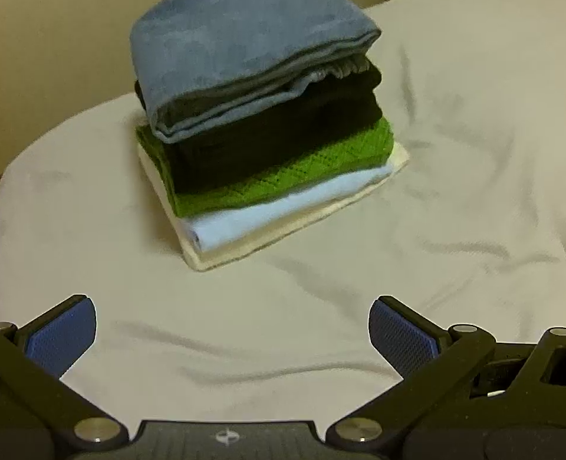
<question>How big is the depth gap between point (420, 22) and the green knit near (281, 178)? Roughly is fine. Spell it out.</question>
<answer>Twenty-six centimetres.</answer>
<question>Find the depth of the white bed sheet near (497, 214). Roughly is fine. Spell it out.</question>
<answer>Forty-nine centimetres.</answer>
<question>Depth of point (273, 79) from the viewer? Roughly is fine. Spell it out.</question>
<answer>Thirty-nine centimetres.</answer>
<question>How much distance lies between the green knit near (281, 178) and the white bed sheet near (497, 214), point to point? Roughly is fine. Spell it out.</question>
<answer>Twenty-seven centimetres.</answer>
